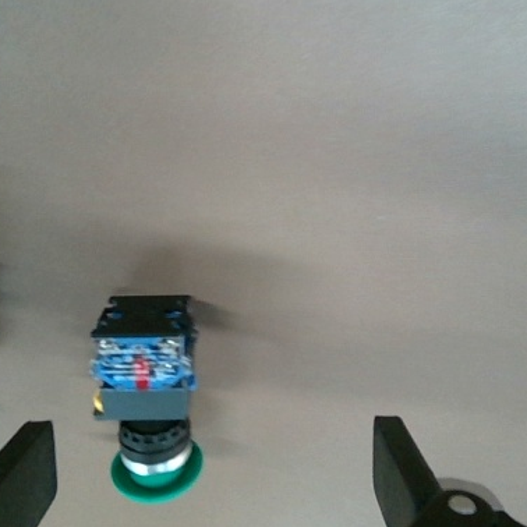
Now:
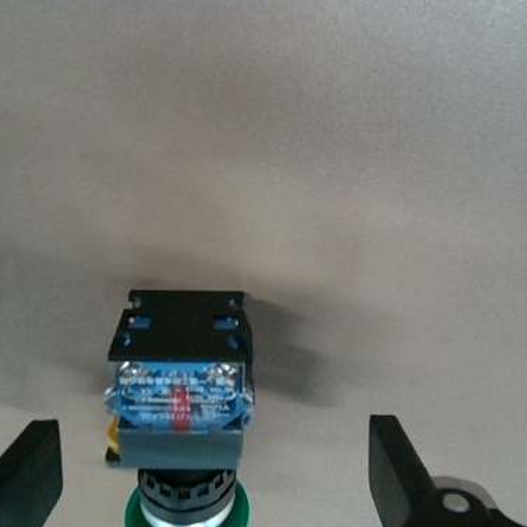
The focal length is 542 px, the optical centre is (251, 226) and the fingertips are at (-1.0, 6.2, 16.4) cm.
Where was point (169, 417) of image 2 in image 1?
[134, 378]
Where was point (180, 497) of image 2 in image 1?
[146, 442]
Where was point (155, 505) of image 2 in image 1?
[129, 450]
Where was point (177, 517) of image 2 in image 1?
[145, 459]
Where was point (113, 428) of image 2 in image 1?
[97, 390]
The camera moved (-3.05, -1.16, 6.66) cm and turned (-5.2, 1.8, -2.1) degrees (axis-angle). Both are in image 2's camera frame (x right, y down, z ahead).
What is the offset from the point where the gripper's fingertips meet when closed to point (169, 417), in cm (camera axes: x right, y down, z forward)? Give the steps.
In image 1: (134, 378)
Lens distortion: small
Without the rotation = (134, 378) rotated by (5.2, -1.8, 2.1) degrees = (114, 322)
Parallax in y = 322 - 417 = -95 px
Pixels from centre = 322 - 226 = 96 px
Depth = (focal length * move down - pixels from centre * move ahead) / parallax = (542 * (-1.16) - 96 * 6.66) / (-95) = (-628.72 - 639.36) / (-95) = -1268.08 / (-95) = 13.3 cm
Right of the camera = (x - centre x) * depth / focal length = (169 - 251) * 13.3 / 542 = -2.0 cm
Down from the camera = (y - centre y) * depth / focal length = (417 - 226) * 13.3 / 542 = 4.7 cm
Offset = (right, down, depth) - fingertips = (-2.0, 4.7, 13.3) - (-1.0, 6.2, 16.4) = (-1.0, -1.5, -3.1) cm
Between the fingers? maybe
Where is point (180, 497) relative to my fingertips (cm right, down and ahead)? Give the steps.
In image 1: (146, 442)
Lens distortion: small
Without the rotation = (146, 442) rotated by (5.2, -1.8, 2.1) degrees = (125, 384)
Parallax in y = 384 - 497 = -113 px
Pixels from centre = 384 - 226 = 158 px
Depth = (focal length * move down - pixels from centre * move ahead) / parallax = (542 * (-1.16) - 158 * 6.66) / (-113) = (-628.72 - 1052.28) / (-113) = -1681 / (-113) = 14.9 cm
Right of the camera = (x - centre x) * depth / focal length = (180 - 251) * 14.9 / 542 = -2.0 cm
Down from the camera = (y - centre y) * depth / focal length = (497 - 226) * 14.9 / 542 = 7.5 cm
Offset = (right, down, depth) - fingertips = (-2.0, 7.5, 14.9) - (-1.0, 6.2, 16.4) = (-1.0, 1.3, -1.5) cm
Between the fingers? maybe
